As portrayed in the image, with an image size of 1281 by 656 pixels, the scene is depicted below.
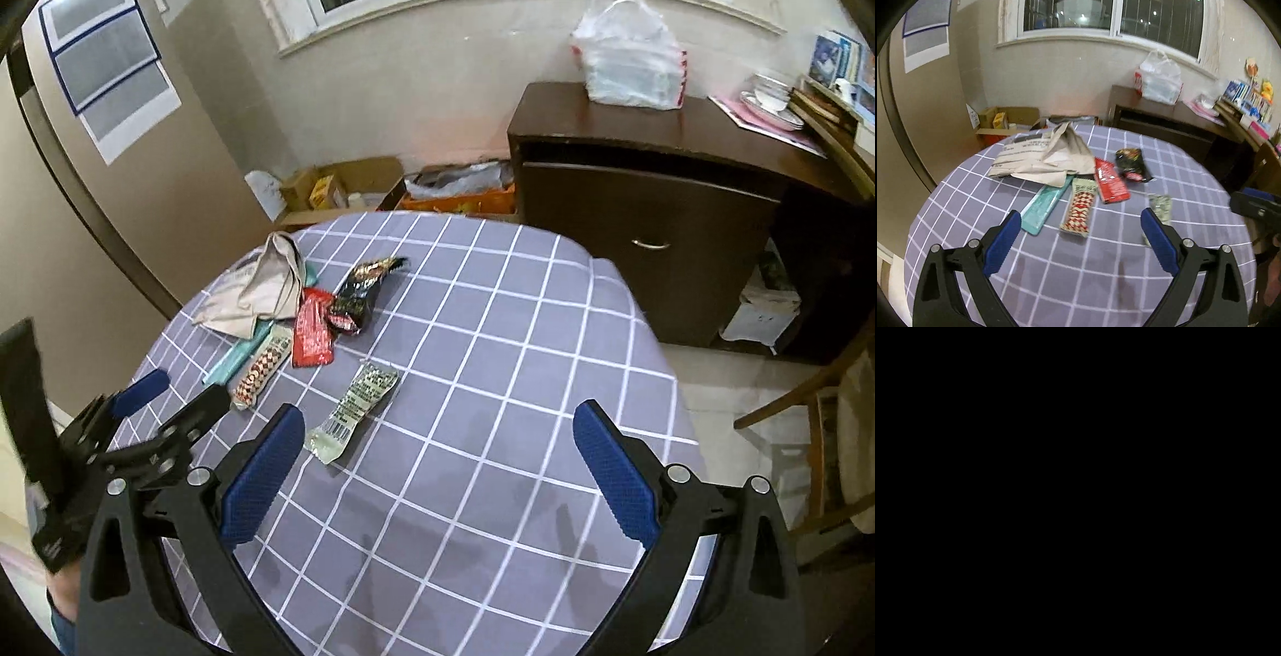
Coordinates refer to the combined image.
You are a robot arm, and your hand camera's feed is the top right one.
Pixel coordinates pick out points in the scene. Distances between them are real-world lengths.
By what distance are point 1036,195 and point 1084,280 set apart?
114 millimetres

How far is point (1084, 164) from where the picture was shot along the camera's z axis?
209 millimetres

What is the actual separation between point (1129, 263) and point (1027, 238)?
0.111 meters

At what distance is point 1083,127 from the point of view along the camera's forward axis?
309mm

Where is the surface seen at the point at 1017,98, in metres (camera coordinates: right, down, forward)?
(-0.484, -0.539, 1.041)

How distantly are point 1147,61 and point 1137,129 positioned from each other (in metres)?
0.483

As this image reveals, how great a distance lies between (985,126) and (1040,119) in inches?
17.50

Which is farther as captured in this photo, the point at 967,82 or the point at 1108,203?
the point at 967,82

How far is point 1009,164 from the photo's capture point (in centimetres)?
18.9

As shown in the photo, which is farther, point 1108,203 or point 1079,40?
point 1079,40

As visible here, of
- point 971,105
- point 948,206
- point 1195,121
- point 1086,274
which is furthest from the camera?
point 971,105

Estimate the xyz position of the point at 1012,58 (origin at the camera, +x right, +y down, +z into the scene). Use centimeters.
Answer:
(-47.7, -77.5, 81.0)

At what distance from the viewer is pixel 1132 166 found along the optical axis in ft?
0.694

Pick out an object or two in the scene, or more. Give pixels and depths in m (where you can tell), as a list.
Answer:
- purple checked cloth (1104, 264): 0.133 m
- clear green-printed wrapper (1161, 209)
- teal packet (1043, 206): 0.173 m
- red-and-white patterned wrapper (1080, 210): 0.167 m
- red wrapper (1111, 184): 0.197 m
- cluttered desk (1243, 121)

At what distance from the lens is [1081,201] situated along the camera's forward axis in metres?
0.177

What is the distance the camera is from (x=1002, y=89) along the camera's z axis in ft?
3.240

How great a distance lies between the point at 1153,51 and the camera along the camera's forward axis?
657 mm

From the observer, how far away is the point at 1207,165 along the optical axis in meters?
0.952
